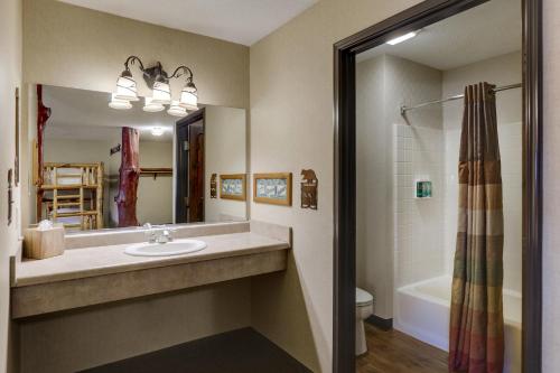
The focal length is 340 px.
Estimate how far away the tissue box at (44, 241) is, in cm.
184.8
